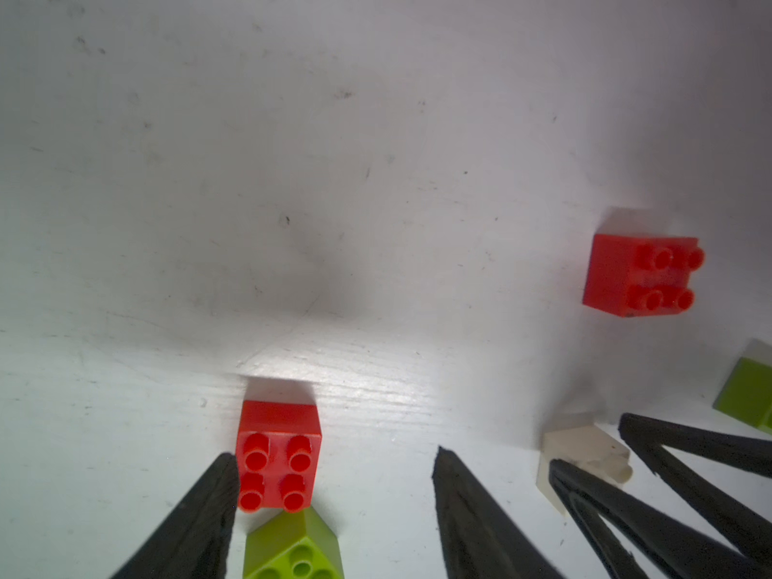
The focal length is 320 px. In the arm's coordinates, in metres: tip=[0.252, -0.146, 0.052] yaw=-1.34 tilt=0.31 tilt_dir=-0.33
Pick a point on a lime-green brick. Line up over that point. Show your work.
Lime-green brick: pixel (294, 548)
Spot straight below the gripper: (320, 385)
Error right in the picture ≈ -0.014 m
Error up in the picture ≈ -0.060 m
Picture right, in the arm's axes = (cos(yaw), sin(yaw)) = (cos(-1.34), sin(-1.34)) = (0.229, -0.973)
Picture up, in the arm's axes = (-sin(yaw), cos(yaw)) = (0.973, 0.229)
Move = error right * picture right + error up * picture up = -0.014 * (0.229, -0.973) + (-0.060) * (0.973, 0.229) = (-0.062, 0.000) m
Target = tip + move = (0.252, -0.146) + (-0.062, 0.000) = (0.190, -0.146) m
Length of the move = sqrt((-0.062)^2 + 0.000^2) = 0.062 m
Lined up before the move (within 0.02 m)? 0.062 >= 0.02, so no
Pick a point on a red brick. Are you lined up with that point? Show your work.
Red brick: pixel (280, 454)
Spot straight below the gripper: (320, 385)
Error right in the picture ≈ -0.018 m
Error up in the picture ≈ -0.016 m
Picture right, in the arm's axes = (cos(yaw), sin(yaw)) = (cos(-1.34), sin(-1.34)) = (0.229, -0.973)
Picture up, in the arm's axes = (-sin(yaw), cos(yaw)) = (0.973, 0.229)
Move = error right * picture right + error up * picture up = -0.018 * (0.229, -0.973) + (-0.016) * (0.973, 0.229) = (-0.020, 0.014) m
Target = tip + move = (0.252, -0.146) + (-0.020, 0.014) = (0.232, -0.132) m
Length of the move = sqrt((-0.020)^2 + 0.014^2) = 0.024 m
Lined up (within 0.02 m)? 0.024 >= 0.02, so no
